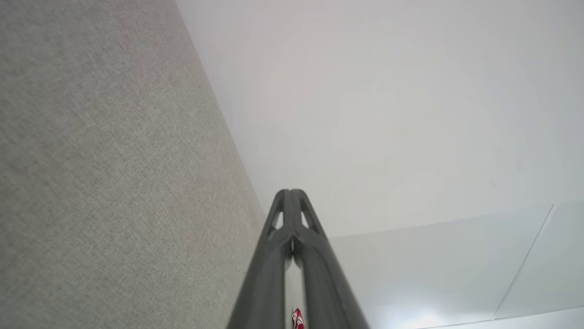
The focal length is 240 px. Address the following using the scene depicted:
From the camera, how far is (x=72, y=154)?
0.141 meters

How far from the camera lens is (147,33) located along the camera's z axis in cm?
23.1

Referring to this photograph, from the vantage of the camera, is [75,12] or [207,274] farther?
[207,274]

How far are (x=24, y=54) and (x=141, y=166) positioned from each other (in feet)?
0.318

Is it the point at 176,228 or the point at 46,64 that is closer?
the point at 46,64

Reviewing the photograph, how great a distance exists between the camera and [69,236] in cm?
13.4

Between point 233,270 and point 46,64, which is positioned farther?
point 233,270

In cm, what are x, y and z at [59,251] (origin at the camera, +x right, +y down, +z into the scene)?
(-12.7, 4.8, 12.8)

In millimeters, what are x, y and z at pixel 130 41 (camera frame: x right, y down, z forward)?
(-142, -108, 206)

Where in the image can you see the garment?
(297, 326)

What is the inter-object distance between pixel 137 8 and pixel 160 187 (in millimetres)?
175

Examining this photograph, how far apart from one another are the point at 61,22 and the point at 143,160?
0.105 metres

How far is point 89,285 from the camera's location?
0.466 ft

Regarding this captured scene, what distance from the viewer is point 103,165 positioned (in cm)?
16.2

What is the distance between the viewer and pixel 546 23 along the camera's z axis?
1.222 ft

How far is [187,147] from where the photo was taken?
10.38 inches

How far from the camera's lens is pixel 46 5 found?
0.450 ft

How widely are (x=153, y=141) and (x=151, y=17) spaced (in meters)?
0.140
